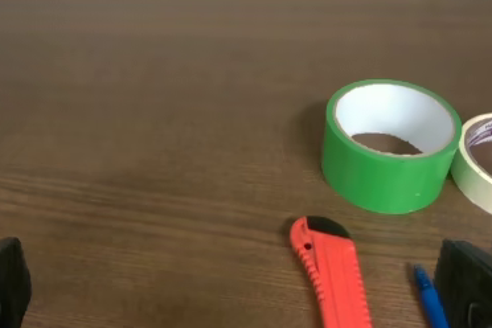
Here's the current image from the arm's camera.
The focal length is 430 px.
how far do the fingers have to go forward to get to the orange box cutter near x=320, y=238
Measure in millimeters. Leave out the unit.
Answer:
132
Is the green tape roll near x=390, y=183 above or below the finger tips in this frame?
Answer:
above
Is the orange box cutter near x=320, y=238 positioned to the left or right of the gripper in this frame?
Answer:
right
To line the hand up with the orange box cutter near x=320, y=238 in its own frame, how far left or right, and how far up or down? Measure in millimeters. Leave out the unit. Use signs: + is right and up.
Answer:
(51, -112)
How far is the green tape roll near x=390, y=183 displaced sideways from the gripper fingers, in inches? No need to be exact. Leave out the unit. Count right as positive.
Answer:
4
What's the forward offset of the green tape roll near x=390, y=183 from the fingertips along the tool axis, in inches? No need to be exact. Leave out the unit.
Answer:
6
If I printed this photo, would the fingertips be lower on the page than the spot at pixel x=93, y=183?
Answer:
yes
